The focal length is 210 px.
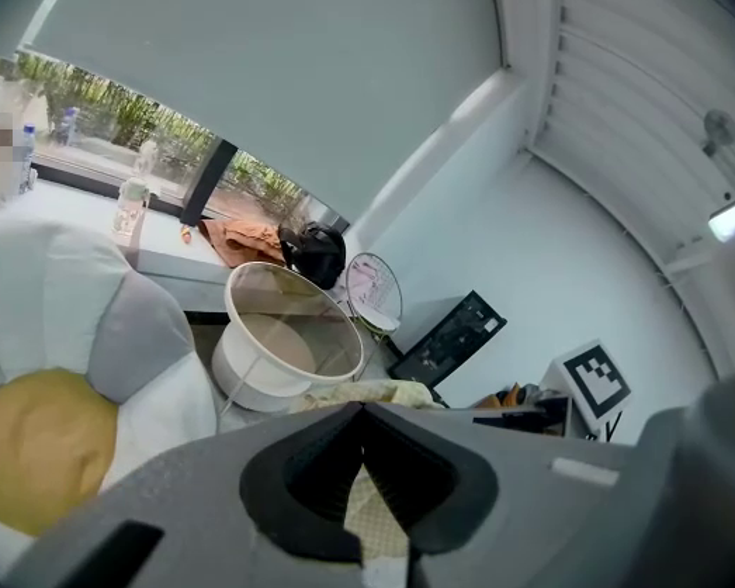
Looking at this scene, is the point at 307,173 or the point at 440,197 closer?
the point at 307,173

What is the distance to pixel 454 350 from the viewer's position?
1.69m

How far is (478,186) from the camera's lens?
5.979ft

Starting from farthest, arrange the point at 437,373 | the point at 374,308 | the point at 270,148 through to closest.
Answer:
the point at 437,373 → the point at 374,308 → the point at 270,148

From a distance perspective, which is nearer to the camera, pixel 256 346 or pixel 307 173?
pixel 256 346

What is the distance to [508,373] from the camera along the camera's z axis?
5.931 feet

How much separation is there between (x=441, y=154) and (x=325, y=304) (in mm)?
1235

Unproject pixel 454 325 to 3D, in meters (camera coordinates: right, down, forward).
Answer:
(0.736, 0.265, 1.715)

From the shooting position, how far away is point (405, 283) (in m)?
2.34

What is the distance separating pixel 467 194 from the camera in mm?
1800

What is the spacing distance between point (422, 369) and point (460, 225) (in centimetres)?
153.0

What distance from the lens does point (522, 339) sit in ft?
5.88

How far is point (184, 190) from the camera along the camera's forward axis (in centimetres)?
73.2

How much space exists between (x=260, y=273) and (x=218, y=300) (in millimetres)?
243

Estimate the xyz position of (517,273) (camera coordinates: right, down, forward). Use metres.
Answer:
(1.491, -0.208, 1.868)

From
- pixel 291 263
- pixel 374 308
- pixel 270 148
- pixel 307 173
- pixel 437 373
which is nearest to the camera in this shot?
pixel 270 148

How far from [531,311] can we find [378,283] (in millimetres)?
1607

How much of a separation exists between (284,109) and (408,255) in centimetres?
148.0

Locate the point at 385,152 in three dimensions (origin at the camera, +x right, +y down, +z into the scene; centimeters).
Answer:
(11.3, -84.4, 113.8)

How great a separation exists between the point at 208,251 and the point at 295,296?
496mm

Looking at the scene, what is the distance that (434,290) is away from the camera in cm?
220.4

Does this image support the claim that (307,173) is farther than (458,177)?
No

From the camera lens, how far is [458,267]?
2120 millimetres
